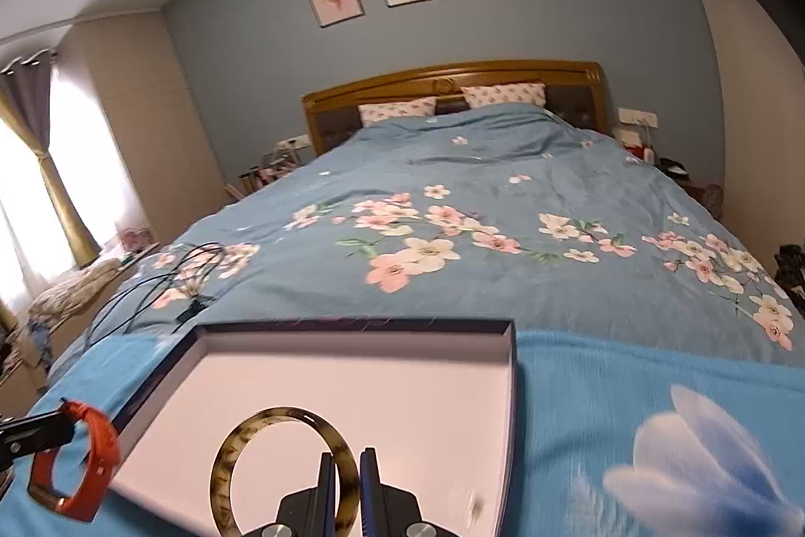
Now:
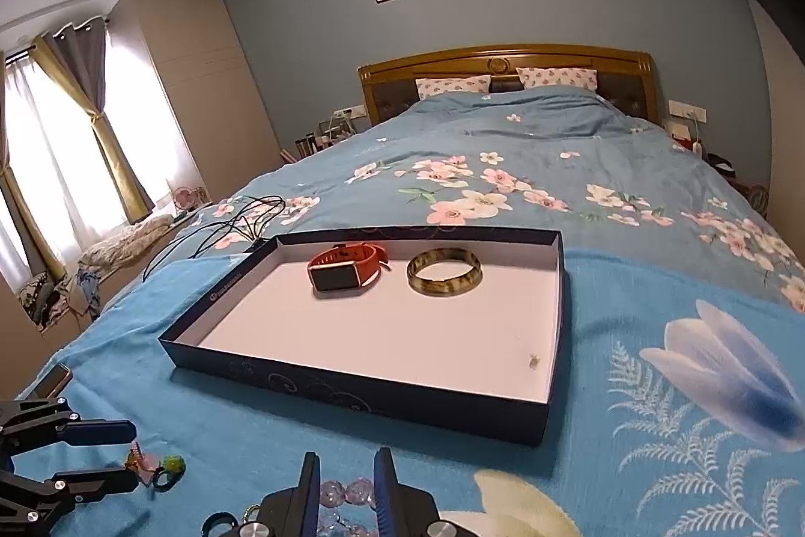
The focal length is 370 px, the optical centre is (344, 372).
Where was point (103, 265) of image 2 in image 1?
[52, 314]
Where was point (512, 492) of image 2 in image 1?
out of view
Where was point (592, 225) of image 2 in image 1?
[547, 268]
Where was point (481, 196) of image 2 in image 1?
[425, 244]
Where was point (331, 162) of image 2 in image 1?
[273, 202]
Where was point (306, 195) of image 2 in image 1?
[246, 241]
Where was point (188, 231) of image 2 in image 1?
[129, 285]
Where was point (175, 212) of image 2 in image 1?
[122, 255]
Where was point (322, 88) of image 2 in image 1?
[266, 119]
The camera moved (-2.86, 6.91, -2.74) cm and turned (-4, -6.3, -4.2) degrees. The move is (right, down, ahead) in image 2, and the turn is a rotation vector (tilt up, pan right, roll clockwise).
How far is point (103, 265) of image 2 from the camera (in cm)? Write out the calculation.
Match in image 1: (52, 314)
Lens distortion: too large to triangulate
Depth by eye ≈ 178.9 cm
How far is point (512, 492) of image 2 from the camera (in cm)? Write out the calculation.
Match in image 1: out of view, so can't triangulate
Depth by eye ≈ 14.8 cm
